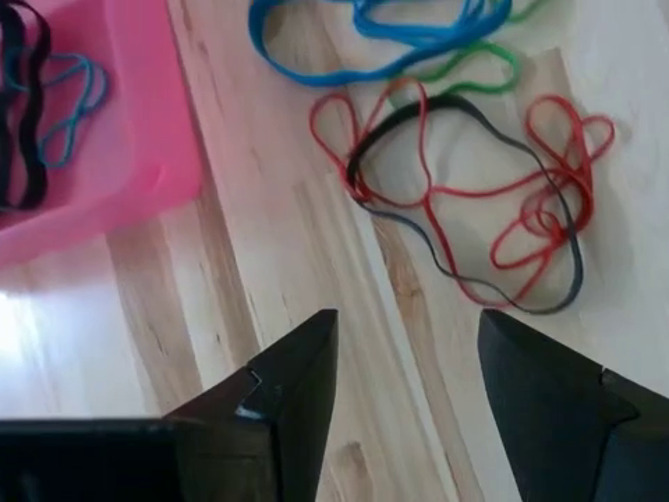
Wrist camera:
the spot at column 418, row 71 further from lens than the spot at column 580, row 478 yes
What depth does the camera see the spot at column 43, row 82 at? 33.3 cm
camera to the spot at column 244, row 403 distance pls 6.3 cm
